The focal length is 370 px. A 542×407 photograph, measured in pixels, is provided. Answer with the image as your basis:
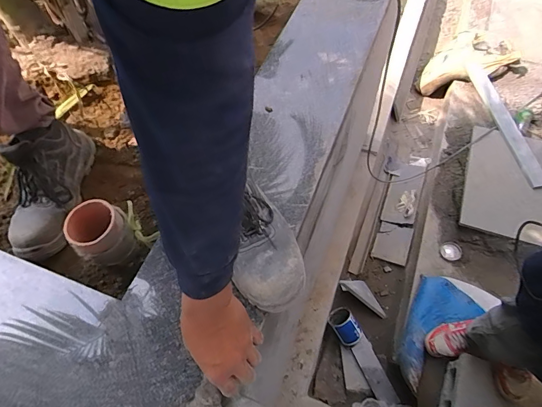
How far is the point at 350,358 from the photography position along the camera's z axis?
161.6cm

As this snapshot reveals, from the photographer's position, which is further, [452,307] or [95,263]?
[452,307]

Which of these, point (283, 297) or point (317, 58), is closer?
point (283, 297)

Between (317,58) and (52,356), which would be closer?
(52,356)

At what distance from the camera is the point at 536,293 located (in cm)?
75.1

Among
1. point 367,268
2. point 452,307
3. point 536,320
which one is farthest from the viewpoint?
point 367,268

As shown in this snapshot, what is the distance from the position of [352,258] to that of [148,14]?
1.778 metres

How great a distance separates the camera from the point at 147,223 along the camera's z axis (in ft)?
2.379

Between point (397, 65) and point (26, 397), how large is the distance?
8.523 feet

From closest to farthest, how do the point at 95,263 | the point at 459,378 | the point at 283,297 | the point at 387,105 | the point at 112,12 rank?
the point at 112,12 < the point at 283,297 < the point at 95,263 < the point at 459,378 < the point at 387,105

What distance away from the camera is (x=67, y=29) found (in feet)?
2.879

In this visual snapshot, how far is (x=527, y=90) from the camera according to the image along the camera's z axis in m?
2.244

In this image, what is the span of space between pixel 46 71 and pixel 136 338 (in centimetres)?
67.4

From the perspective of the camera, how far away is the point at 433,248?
171.7 cm

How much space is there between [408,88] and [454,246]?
4.480 feet

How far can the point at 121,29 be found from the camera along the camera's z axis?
192 mm

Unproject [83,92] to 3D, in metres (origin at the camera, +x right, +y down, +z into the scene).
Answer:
(-0.438, -0.260, 0.857)

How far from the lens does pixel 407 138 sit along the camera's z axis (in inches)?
91.04

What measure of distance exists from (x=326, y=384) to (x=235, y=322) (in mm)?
1285

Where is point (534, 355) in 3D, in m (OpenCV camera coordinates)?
(0.594, 0.342, 0.827)

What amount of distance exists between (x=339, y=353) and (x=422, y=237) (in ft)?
2.313

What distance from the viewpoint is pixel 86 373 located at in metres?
0.505

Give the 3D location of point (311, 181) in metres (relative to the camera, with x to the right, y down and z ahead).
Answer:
(0.073, -0.039, 0.659)
